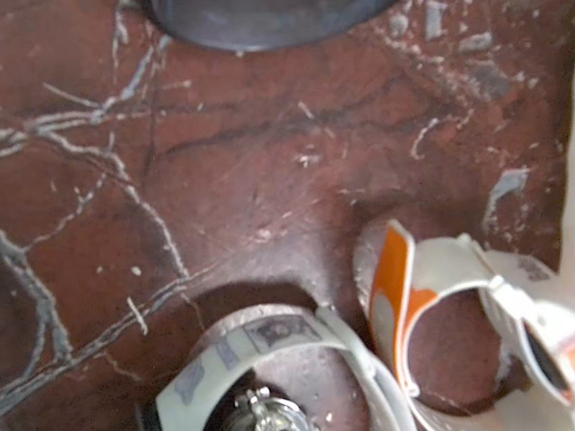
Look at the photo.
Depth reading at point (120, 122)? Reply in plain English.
Looks like 9.2 centimeters.
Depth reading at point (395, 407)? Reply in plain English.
Looks like 11.2 centimeters.
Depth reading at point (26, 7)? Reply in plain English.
Looks like 8.3 centimeters.
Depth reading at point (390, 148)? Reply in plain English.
Looks like 11.6 centimeters.
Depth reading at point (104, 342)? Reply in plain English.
Looks like 9.8 centimeters.
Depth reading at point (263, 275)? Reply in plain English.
Looks like 11.0 centimeters.
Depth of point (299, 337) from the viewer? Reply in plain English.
The depth is 9.8 centimeters.
